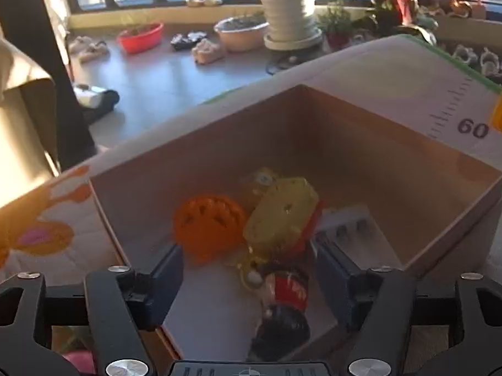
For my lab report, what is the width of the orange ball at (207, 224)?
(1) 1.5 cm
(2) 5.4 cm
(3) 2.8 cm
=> (2)
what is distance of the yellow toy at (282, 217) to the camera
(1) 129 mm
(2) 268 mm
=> (2)
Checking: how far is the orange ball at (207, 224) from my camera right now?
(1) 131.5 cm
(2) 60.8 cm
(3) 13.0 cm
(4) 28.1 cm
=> (4)
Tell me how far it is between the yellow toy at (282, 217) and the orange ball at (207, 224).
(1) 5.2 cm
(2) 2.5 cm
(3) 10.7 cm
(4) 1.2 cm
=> (1)
